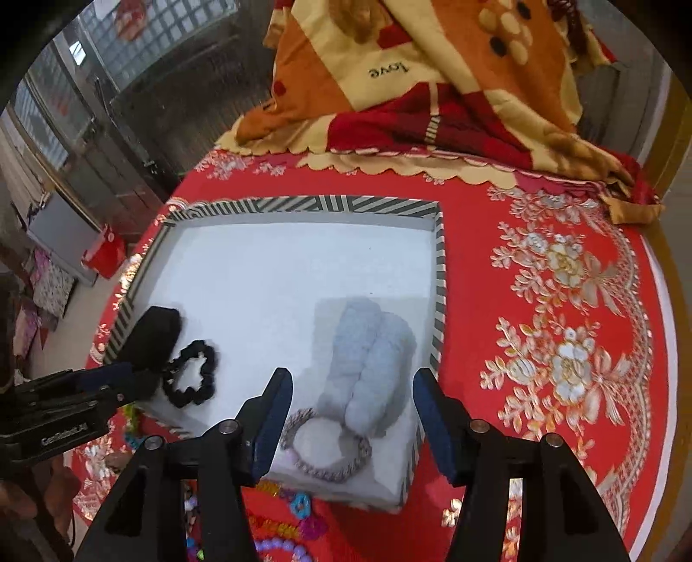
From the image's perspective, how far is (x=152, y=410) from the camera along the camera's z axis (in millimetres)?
198

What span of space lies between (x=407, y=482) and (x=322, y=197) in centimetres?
22.9

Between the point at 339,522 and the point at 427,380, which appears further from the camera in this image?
the point at 339,522

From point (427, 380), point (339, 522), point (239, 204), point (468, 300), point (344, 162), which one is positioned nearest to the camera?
point (427, 380)

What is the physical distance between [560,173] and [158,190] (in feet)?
4.432

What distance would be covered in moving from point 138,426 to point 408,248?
333mm

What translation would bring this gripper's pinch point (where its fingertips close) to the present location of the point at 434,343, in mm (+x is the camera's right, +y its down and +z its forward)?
(54, -13, 34)

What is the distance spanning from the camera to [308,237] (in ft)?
0.828

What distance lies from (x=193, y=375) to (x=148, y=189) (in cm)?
113.9

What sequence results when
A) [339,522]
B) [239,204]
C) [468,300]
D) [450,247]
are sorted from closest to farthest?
1. [339,522]
2. [468,300]
3. [450,247]
4. [239,204]

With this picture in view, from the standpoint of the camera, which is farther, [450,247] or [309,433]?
[450,247]

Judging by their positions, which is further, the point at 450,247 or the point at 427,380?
the point at 450,247

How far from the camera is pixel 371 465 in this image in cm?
15.8

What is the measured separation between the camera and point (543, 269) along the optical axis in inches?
7.88

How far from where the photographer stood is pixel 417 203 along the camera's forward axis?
206 mm

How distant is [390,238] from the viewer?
9.24 inches

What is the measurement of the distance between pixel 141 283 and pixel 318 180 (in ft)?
0.833

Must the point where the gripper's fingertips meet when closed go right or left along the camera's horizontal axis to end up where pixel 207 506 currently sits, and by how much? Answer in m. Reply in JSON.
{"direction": "left", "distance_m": 0.035}

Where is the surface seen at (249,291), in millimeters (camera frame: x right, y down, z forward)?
(-93, -15, 239)

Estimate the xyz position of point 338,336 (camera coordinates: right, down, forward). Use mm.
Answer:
(-6, 18, 162)

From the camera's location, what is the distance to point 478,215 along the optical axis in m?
0.237

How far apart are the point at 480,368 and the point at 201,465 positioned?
0.185m

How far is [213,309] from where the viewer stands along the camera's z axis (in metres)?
0.238

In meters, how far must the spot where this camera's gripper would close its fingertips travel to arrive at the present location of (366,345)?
0.030

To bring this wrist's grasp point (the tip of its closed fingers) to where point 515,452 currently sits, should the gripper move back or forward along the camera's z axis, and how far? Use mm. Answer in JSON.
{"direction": "back", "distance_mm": 65}

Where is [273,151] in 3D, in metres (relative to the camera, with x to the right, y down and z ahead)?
(-0.114, -0.235, 0.345)

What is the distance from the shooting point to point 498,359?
0.581 ft
